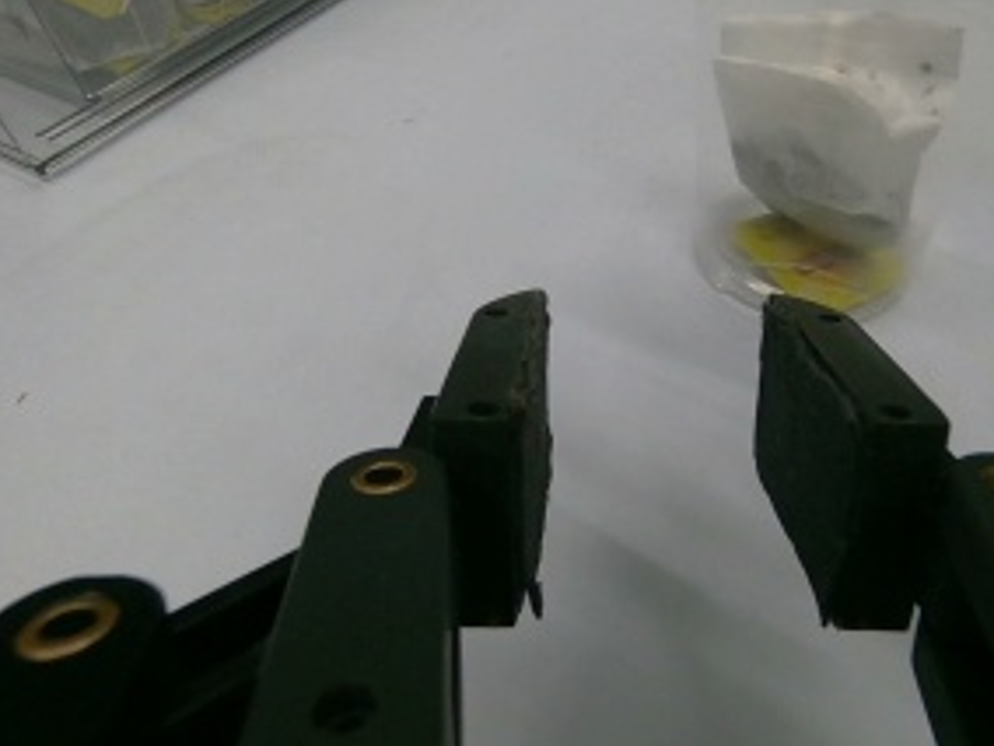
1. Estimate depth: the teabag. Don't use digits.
five inches
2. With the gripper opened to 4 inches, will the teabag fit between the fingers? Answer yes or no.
yes
